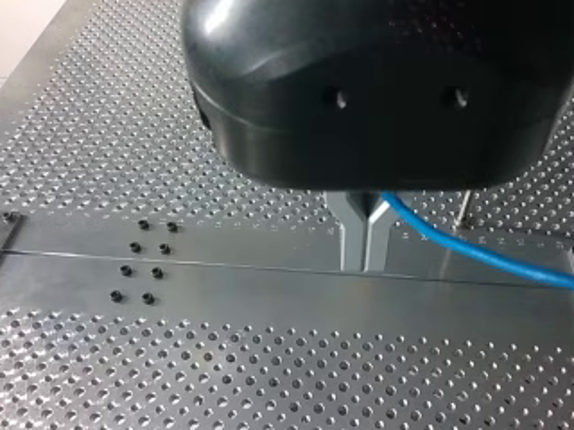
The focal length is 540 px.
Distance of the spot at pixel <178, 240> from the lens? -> It's 57.2 cm away.
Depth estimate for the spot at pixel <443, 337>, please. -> About 48.6 cm from the camera.
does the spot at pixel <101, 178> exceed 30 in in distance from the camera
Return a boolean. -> false
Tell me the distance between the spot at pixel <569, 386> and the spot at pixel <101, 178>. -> ~52.4 cm
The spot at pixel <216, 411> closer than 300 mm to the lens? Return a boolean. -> false
